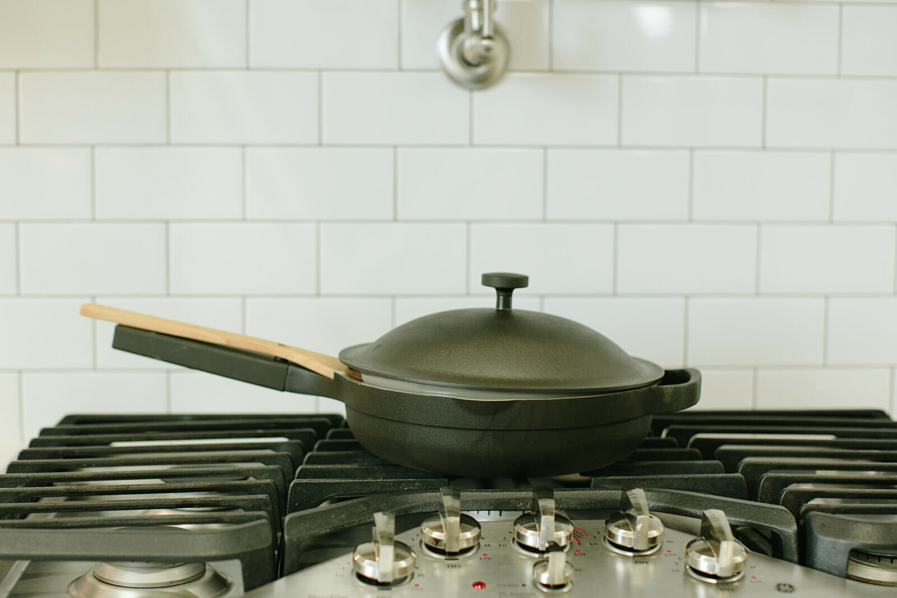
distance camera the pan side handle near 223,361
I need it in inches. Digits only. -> 31.7
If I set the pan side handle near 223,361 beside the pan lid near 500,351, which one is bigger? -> pan lid
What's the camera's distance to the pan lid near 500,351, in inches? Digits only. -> 29.1
